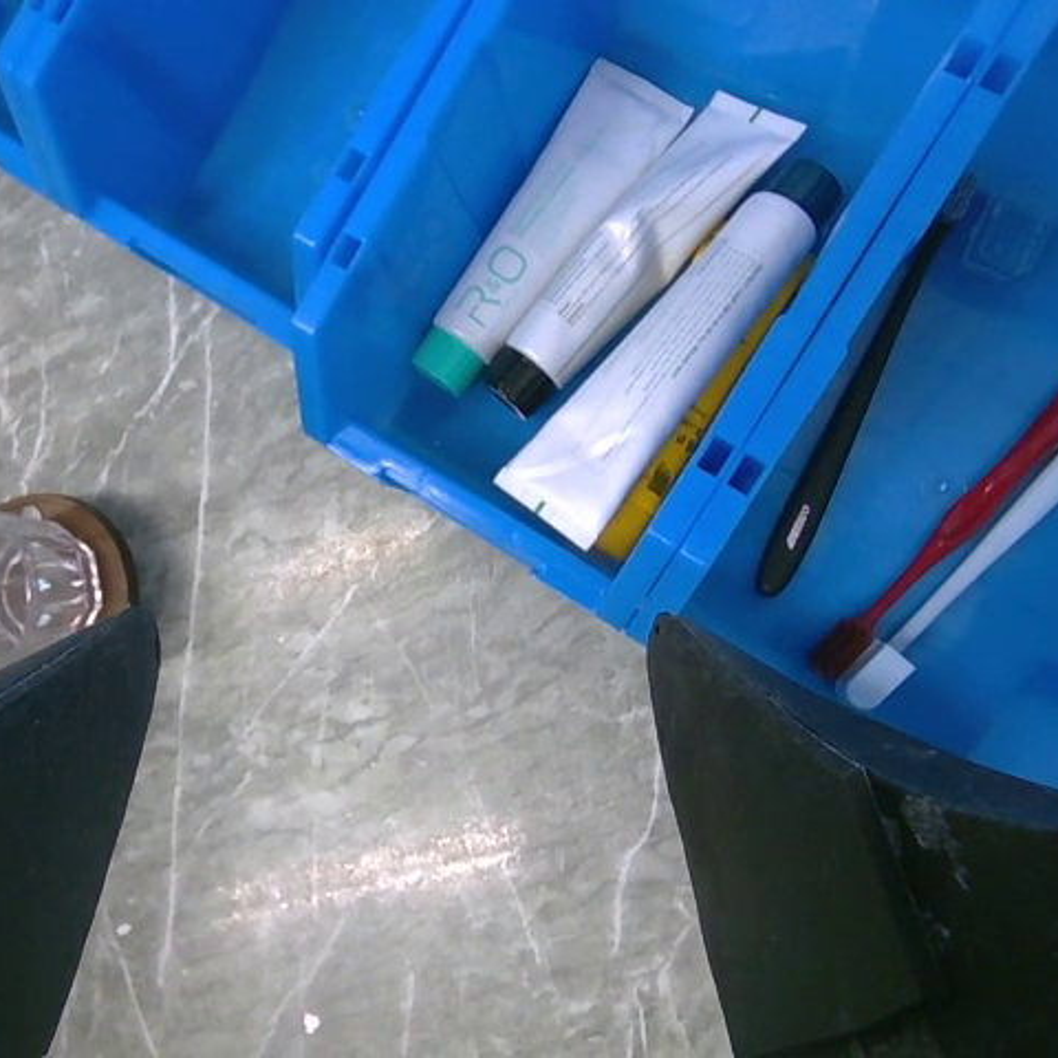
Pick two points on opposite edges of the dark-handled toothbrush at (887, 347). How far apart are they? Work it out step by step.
Physical size ≈ 18.1 cm
Endpoints: (764, 594), (971, 180)
Apparent size = √((971 - 764)² + (594 - 180)²) = 463 px
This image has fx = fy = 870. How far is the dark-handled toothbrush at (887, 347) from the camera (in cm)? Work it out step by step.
Distance from the camera = focal length · physical size / apparent size = 870 · 18.1 / 463 = 34.0 cm
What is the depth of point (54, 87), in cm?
34.0
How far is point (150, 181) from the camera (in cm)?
41.2
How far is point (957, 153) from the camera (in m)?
0.250
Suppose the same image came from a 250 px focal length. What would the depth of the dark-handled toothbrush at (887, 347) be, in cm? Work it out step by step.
Distance from the camera = focal length · physical size / apparent size = 250 · 18.1 / 463 = 9.8 cm
